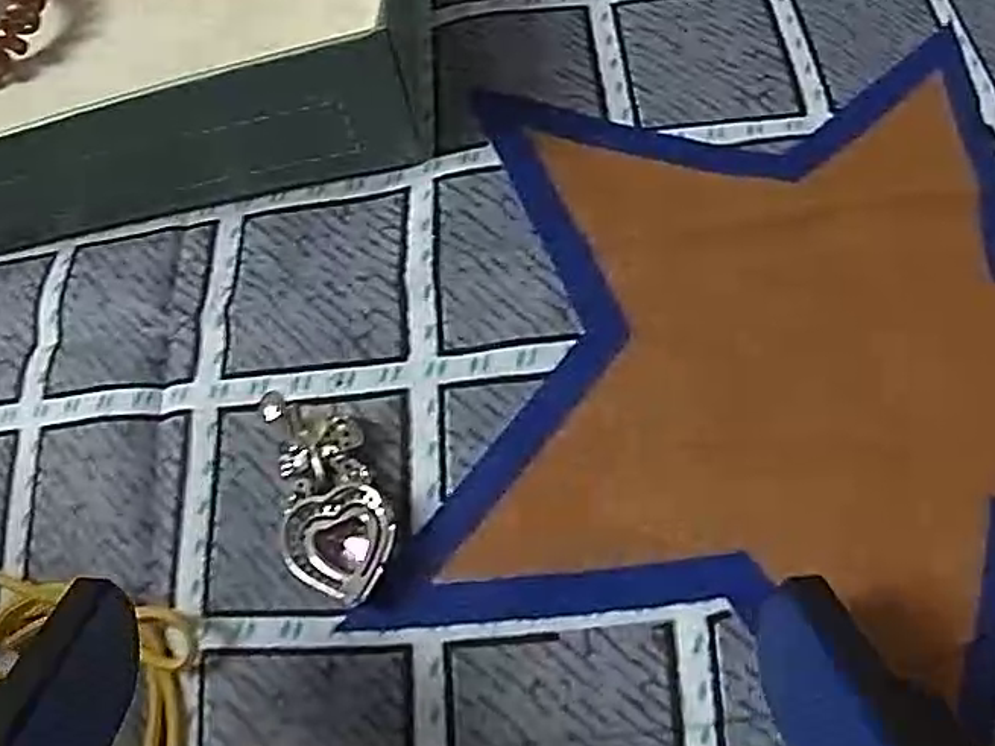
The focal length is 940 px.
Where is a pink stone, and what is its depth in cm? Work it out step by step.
Location: (328, 520)
Edges: (282, 505), (384, 488)
Apparent span = sqrt((384 - 282)**2 + (505 - 488)**2) = 103 px
True span ~ 1.7 cm
Distance from the camera = focal length * true span / apparent span = 940 * 1.7 / 103 = 15.5 cm
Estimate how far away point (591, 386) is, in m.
0.151
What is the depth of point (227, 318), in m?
0.171
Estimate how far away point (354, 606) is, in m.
0.142
